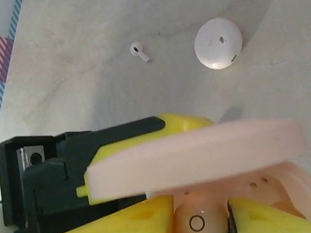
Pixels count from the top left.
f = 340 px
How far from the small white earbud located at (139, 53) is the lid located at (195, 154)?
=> About 336 millimeters.
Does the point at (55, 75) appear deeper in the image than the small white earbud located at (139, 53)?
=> Yes.
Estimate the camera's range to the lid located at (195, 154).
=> About 74 millimeters.
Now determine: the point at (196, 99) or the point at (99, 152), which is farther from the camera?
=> The point at (196, 99).
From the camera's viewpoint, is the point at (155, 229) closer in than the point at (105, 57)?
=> Yes.
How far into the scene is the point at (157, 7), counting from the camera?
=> About 400 millimeters.
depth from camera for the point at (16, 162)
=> About 153 millimeters.
